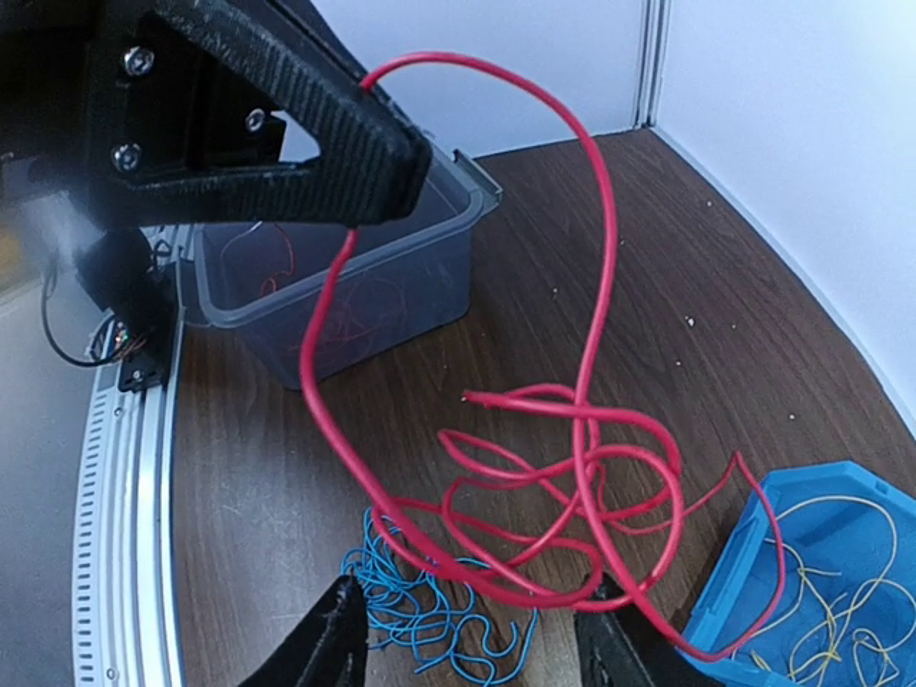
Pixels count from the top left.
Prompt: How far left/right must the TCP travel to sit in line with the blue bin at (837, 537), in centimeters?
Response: right 27.1

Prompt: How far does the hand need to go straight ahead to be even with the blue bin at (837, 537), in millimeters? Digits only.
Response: 121

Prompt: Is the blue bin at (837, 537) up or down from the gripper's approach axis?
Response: down

